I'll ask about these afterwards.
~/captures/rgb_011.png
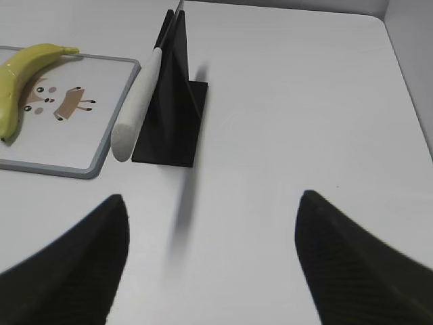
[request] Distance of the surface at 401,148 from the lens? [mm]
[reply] The depth is 432 mm.
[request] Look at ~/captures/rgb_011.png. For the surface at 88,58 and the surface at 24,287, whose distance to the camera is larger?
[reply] Looks like the surface at 88,58.
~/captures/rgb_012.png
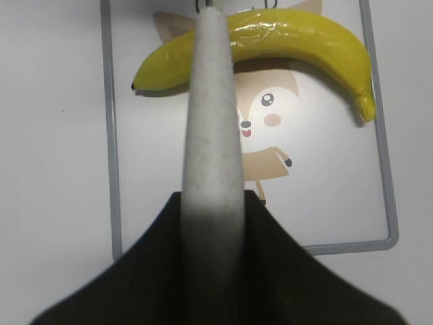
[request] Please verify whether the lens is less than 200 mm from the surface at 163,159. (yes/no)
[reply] no
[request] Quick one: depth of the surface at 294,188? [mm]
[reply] The surface at 294,188 sits about 261 mm away.
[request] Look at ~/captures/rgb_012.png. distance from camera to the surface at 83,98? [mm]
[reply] 280 mm.
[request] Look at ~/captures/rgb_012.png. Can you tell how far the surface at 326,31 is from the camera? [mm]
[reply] Depth: 242 mm.
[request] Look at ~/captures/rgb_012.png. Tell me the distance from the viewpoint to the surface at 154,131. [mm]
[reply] The depth is 270 mm.
